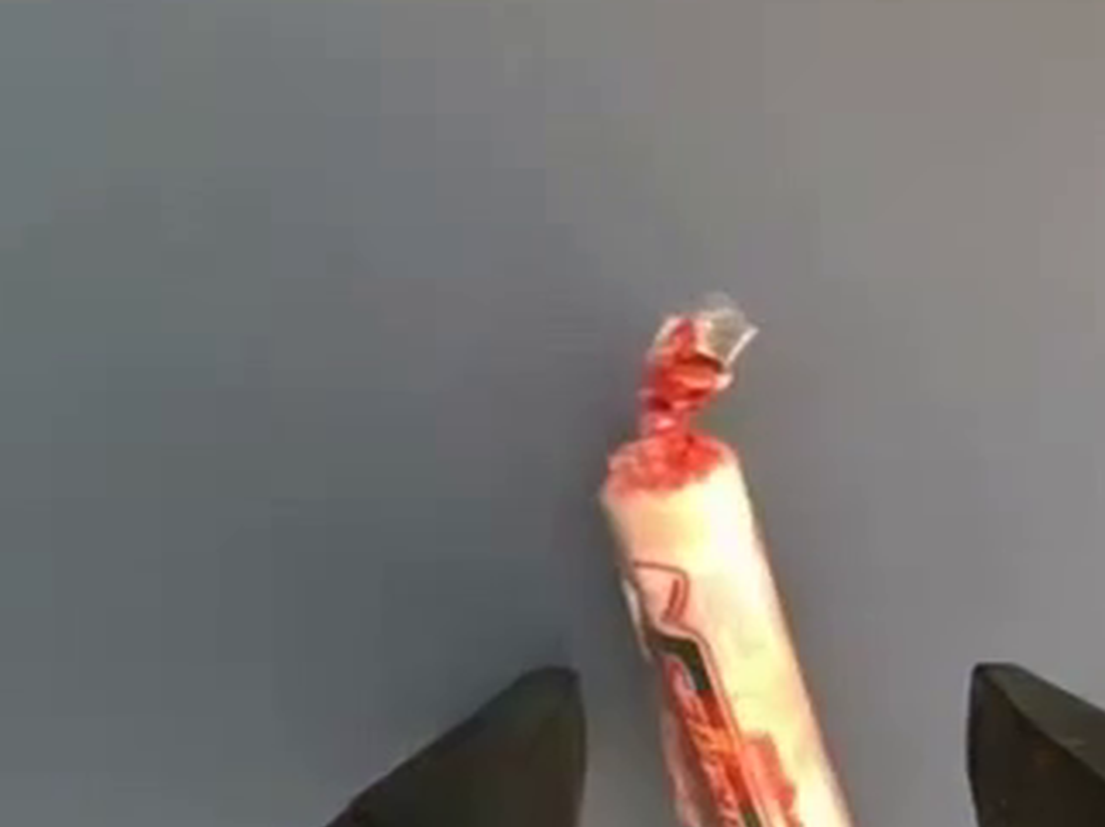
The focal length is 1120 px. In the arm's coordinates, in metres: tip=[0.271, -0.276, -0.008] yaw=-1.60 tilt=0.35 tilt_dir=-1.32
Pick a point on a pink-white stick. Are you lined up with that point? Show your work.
Pink-white stick: pixel (742, 712)
Going straight down, the gripper lands at: (769, 705)
Gap right in the image ~ -0.007 m
Gap up in the image ~ 0.005 m
Image right, in the arm's axes = (cos(yaw), sin(yaw)) = (cos(-1.60), sin(-1.60)) = (-0.029, -1.000)
Image up, in the arm's axes = (-sin(yaw), cos(yaw)) = (1.000, -0.029)
Move = gap right * image right + gap up * image up = -0.007 * (-0.029, -1.000) + 0.005 * (1.000, -0.029) = (0.005, 0.007) m
Target = tip + move = (0.271, -0.276) + (0.005, 0.007) = (0.276, -0.269) m
Length of the move = sqrt(0.005**2 + 0.007**2) = 0.009 m
Lined up (within 0.02 m)? 0.009 < 0.02, so yes
